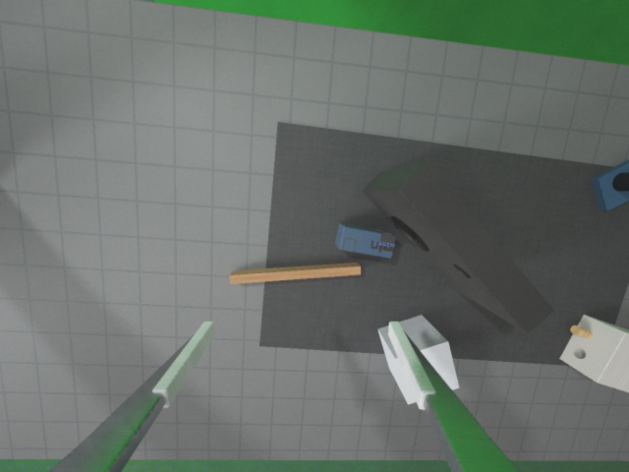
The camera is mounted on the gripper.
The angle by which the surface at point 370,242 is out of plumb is 90 degrees.
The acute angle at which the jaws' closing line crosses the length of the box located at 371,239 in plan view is 11 degrees.
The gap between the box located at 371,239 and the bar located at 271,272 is 2 centimetres.
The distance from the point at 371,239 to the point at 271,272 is 11 centimetres.
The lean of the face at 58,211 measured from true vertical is 90 degrees.
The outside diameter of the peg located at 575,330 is 1 centimetre.
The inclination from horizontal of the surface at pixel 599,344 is 90 degrees.
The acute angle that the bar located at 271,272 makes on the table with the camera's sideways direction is 3 degrees.
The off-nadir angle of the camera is 10 degrees.
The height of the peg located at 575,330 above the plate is 2 centimetres.
